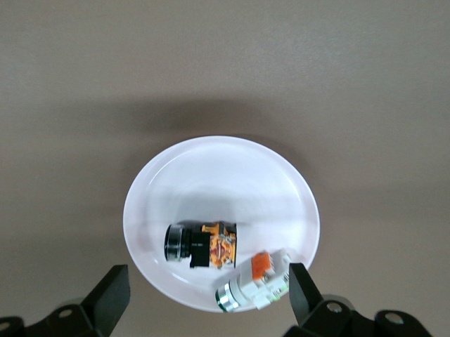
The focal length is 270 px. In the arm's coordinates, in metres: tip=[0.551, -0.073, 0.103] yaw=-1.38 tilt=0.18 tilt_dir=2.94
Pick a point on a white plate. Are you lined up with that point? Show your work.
White plate: pixel (213, 178)
Where the gripper would land: (221, 200)
Offset right in the image: about -0.008 m
Offset up in the image: about 0.022 m
Image right, in the arm's axes = (cos(yaw), sin(yaw)) = (cos(-1.38), sin(-1.38)) = (0.190, -0.982)
Image up, in the arm's axes = (-sin(yaw), cos(yaw)) = (0.982, 0.190)
Move = offset right * image right + offset up * image up = -0.008 * (0.190, -0.982) + 0.022 * (0.982, 0.190) = (0.020, 0.012) m
Target = tip + move = (0.551, -0.073) + (0.020, 0.012) = (0.571, -0.061) m
Length of the move = sqrt(0.020^2 + 0.012^2) = 0.023 m
Lined up (within 0.02 m)? 0.023 >= 0.02, so no
